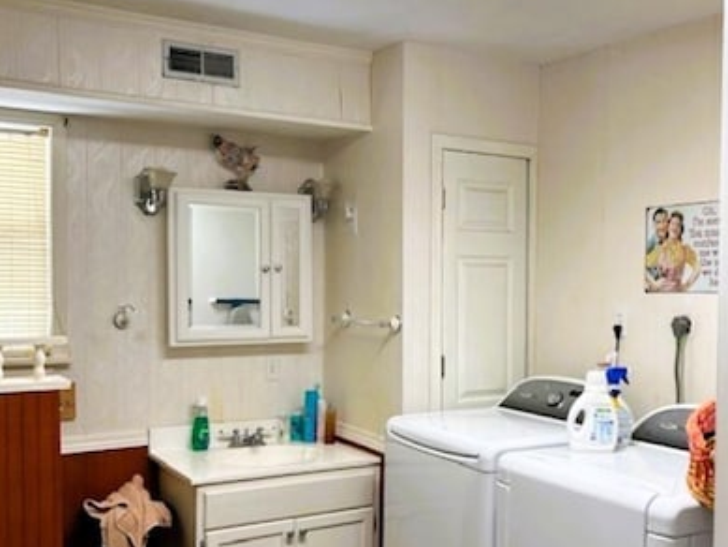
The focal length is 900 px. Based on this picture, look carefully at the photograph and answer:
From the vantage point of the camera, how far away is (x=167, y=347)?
3.87 meters

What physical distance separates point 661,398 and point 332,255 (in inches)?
64.3

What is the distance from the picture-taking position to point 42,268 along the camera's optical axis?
365 cm

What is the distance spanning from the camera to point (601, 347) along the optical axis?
3.53m

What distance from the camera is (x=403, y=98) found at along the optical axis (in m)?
3.62

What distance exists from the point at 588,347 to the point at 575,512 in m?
1.27

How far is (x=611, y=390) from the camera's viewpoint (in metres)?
2.93

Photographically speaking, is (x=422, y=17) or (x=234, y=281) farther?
(x=234, y=281)

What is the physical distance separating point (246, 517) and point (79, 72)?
1.72m

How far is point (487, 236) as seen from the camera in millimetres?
3827

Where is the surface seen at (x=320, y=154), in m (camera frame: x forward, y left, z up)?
(4.19, 0.19, 0.54)

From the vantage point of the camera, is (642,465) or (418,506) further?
(418,506)

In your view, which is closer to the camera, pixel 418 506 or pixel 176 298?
pixel 418 506

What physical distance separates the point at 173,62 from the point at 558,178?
5.32 ft

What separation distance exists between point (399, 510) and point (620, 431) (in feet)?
2.96

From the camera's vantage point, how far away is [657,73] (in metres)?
3.31

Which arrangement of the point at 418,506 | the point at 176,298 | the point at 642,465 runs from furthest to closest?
the point at 176,298, the point at 418,506, the point at 642,465

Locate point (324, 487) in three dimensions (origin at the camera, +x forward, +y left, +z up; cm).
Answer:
(356, 15, -85)

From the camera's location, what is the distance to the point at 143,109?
11.4 ft

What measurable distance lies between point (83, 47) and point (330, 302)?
4.93 ft

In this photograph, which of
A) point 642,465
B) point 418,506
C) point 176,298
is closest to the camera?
point 642,465

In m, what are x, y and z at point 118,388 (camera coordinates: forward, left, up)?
(3.77, 1.00, -0.48)

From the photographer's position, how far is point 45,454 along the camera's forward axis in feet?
10.1
